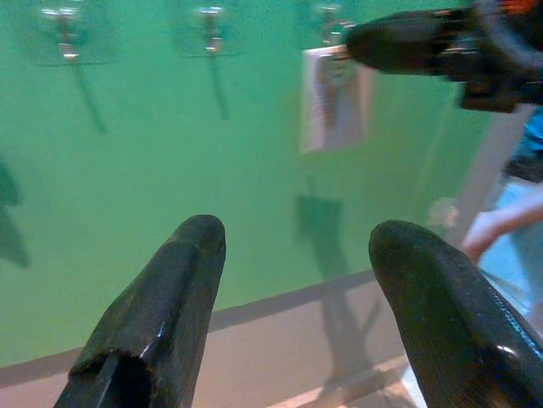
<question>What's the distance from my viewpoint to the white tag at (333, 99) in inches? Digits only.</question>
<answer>11.5</answer>
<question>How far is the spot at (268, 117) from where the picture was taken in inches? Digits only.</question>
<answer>11.1</answer>
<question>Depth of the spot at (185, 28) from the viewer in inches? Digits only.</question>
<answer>8.8</answer>
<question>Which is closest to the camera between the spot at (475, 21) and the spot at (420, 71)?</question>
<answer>spot at (475, 21)</answer>
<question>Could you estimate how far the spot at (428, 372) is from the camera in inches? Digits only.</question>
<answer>2.8</answer>
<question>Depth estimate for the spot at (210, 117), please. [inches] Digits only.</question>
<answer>10.4</answer>
